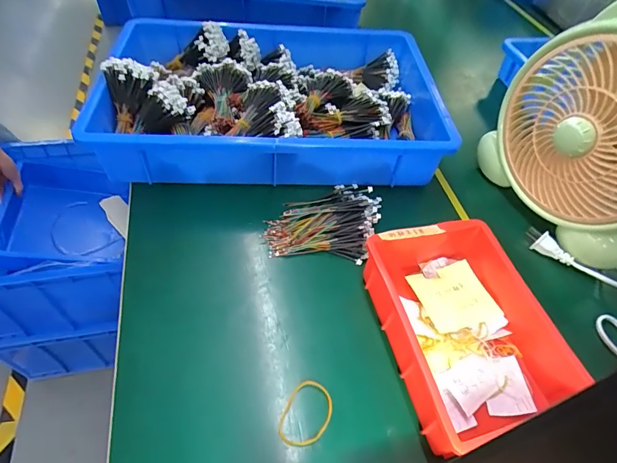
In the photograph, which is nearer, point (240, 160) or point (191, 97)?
point (240, 160)

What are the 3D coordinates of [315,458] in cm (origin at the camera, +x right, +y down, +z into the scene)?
(0.6, 18.1, 31.8)

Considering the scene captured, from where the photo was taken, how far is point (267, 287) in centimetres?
42.1

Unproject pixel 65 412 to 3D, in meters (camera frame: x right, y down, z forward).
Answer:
(-0.653, 0.487, 1.070)

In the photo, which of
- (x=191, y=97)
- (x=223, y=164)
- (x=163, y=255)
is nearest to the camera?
(x=163, y=255)

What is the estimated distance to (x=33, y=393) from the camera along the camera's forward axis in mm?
1036

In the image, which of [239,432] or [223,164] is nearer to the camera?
[239,432]

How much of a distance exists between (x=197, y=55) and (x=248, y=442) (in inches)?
20.76

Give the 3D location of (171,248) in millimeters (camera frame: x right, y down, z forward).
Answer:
(-151, 19, 438)

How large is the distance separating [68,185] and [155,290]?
0.768 metres

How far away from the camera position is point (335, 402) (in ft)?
1.130

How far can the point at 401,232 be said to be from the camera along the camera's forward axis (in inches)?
15.88

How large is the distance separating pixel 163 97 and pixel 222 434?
39.5cm

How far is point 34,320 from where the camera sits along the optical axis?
0.828 metres

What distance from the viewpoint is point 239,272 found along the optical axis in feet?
1.400

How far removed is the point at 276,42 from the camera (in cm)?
66.4

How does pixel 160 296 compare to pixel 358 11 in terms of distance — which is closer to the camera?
pixel 160 296

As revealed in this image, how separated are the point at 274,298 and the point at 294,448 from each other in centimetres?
14.3

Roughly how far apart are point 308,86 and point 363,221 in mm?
267

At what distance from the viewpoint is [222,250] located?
1.464ft

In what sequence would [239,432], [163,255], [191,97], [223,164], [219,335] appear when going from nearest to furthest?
[239,432] < [219,335] < [163,255] < [223,164] < [191,97]

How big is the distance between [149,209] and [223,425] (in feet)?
0.880

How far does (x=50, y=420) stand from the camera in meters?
1.059
